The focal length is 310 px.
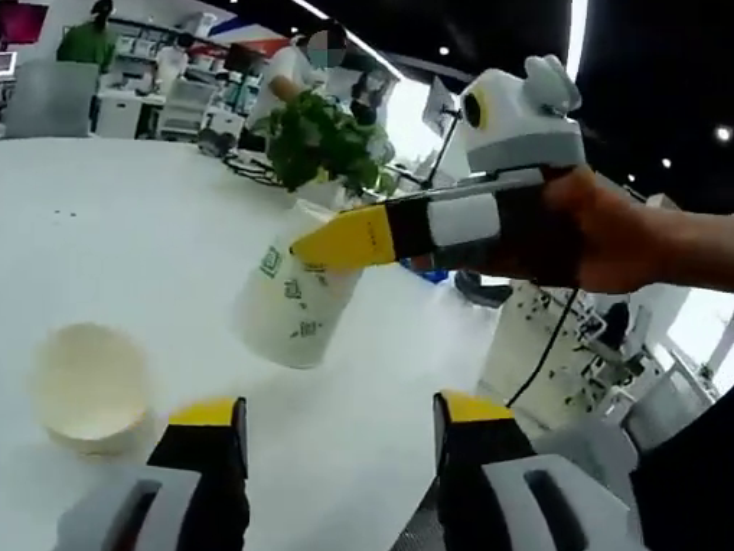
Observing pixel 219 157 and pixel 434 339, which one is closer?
pixel 434 339

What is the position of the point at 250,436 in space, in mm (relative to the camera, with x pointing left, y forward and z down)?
(97, 224, 142)

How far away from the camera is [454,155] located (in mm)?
4954

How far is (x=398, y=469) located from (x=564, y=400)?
104.05 inches

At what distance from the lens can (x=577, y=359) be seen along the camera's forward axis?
2983mm

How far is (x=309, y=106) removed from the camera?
2.149ft

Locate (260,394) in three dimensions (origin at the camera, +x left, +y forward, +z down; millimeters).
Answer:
(101, 269, 118)

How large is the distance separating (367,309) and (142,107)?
285.4 centimetres

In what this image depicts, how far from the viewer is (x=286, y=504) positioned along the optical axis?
0.602ft

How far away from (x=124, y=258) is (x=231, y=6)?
5478 mm

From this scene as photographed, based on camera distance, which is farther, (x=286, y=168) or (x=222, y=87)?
(x=222, y=87)

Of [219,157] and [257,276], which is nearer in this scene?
[257,276]

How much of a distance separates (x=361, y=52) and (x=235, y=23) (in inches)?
90.35

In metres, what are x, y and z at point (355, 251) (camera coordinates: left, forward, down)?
(0.005, 0.143, -0.011)

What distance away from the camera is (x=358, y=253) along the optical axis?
0.143 m

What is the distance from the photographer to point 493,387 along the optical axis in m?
1.924

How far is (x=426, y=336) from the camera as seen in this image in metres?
0.501

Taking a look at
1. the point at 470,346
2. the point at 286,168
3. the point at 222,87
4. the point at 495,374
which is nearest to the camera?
the point at 470,346

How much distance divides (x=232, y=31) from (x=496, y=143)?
5.708 m

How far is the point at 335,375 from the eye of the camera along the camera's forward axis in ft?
1.111

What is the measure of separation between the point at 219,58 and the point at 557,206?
5.440 meters

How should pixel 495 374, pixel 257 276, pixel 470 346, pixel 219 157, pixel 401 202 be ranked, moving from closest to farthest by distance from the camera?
pixel 401 202, pixel 257 276, pixel 470 346, pixel 219 157, pixel 495 374

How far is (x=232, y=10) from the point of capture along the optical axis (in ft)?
10.545
